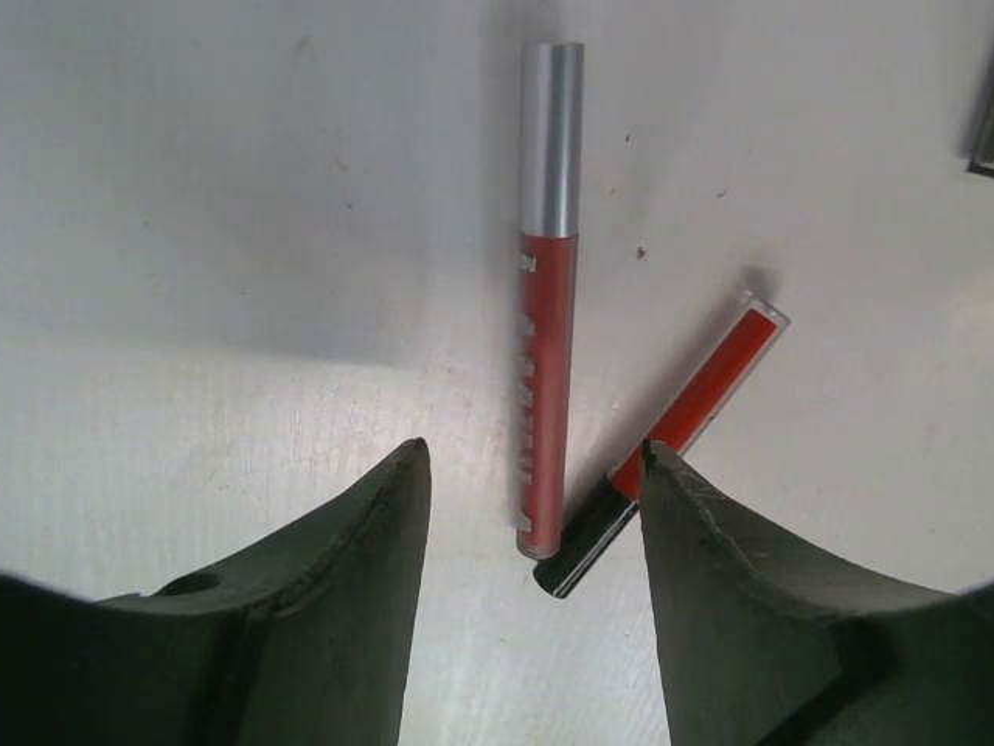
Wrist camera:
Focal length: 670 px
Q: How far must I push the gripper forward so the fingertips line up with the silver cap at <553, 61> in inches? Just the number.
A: 2.3
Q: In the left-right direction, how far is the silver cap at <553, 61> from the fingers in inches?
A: right 0.2
